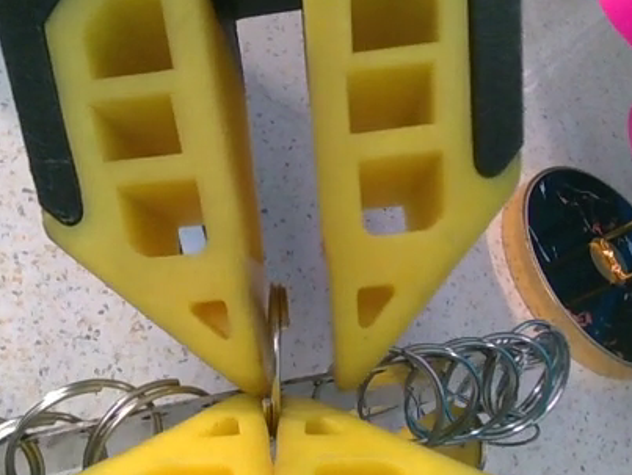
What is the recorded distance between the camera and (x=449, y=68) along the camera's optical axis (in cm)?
7.7

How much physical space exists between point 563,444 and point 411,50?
1.179 feet

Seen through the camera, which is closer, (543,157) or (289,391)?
(289,391)

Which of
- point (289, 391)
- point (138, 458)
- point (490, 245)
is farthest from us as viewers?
point (490, 245)

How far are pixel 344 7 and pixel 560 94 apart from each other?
1.795ft

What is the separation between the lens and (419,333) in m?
0.360

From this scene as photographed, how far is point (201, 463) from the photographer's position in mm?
73

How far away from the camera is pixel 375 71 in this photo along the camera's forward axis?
0.251 feet

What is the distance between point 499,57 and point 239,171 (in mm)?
37

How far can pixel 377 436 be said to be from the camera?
3.09 inches

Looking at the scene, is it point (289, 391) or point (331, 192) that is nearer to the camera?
point (331, 192)

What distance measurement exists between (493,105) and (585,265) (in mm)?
391

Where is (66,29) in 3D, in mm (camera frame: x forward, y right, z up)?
(74, -31, 26)

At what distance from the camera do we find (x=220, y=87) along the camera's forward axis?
0.079 m

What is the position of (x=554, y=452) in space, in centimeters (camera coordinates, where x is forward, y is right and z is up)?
(37.2, 13.6, -12.3)

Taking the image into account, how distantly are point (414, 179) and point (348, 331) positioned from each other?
2.3 centimetres

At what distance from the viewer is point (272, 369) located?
0.092 m

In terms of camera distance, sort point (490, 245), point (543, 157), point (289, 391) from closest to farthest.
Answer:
point (289, 391), point (490, 245), point (543, 157)

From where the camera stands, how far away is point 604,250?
0.447m

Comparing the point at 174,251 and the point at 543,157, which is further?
the point at 543,157

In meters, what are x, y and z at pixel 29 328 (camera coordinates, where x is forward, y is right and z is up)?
(0.253, -0.121, -0.039)

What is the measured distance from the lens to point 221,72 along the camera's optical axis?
0.266 ft

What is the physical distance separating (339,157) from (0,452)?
0.683 ft
